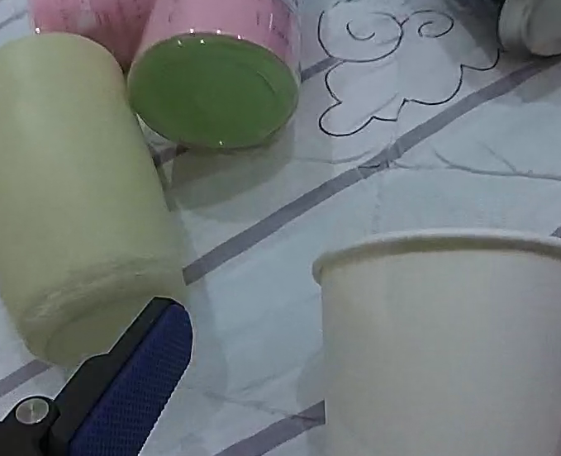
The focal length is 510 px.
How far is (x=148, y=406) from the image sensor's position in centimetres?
9.9

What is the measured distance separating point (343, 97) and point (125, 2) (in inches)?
4.47

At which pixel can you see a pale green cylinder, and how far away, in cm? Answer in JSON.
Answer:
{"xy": [67, 191], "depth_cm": 14.6}

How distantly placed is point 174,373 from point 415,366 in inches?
2.09

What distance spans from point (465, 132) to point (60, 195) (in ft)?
0.49

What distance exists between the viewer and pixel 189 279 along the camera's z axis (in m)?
0.19

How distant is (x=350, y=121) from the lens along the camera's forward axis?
20.5cm

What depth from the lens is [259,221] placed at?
19.4 centimetres

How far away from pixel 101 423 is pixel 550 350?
87 millimetres

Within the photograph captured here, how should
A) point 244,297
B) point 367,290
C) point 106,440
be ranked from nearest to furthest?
point 106,440
point 367,290
point 244,297

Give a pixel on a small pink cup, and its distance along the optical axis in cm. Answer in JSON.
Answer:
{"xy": [96, 5], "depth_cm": 21.5}

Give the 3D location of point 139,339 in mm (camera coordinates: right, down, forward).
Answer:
(-29, 23, 100)

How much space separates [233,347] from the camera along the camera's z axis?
0.17 metres

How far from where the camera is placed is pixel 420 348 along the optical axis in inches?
3.76

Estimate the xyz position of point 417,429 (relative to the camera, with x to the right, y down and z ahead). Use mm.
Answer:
(25, 40, 93)

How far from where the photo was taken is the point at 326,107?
211 mm

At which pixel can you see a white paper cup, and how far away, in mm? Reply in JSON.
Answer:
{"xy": [451, 430], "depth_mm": 90}

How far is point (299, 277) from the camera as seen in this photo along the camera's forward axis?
0.589 ft

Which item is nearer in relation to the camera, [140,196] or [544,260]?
[544,260]

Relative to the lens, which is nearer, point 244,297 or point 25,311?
point 25,311
